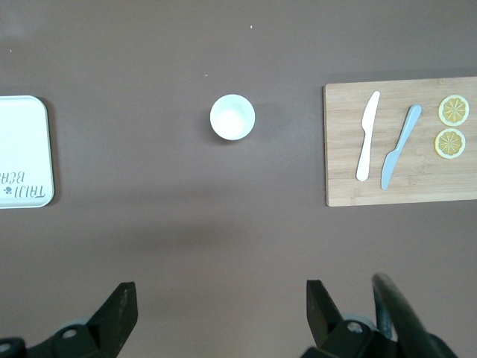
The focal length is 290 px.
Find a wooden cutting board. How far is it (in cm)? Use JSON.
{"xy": [425, 177], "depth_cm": 56.3}
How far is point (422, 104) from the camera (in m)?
0.55
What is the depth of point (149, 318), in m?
0.61
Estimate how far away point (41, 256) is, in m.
0.60
